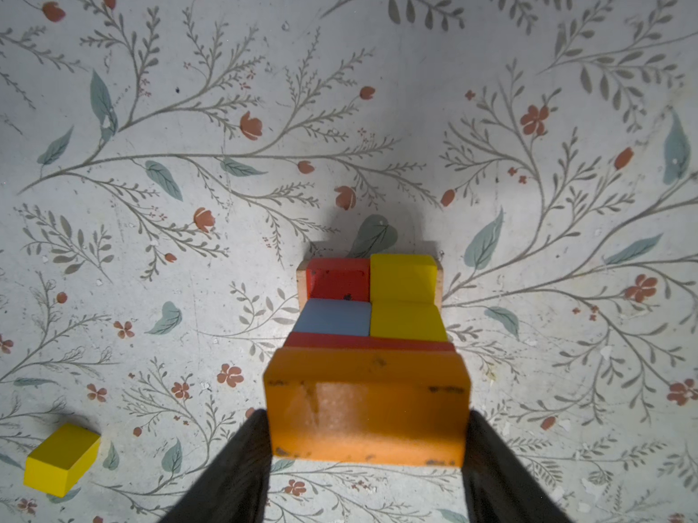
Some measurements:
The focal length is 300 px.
### how much sideways and how much vertical for the gripper to target the orange brick at (368, 408)
Roughly 0.1 centimeters to the right and 1.2 centimeters up.

### Guess how far the orange brick at (368, 408) is from the lens.
It's about 8.6 centimeters away.

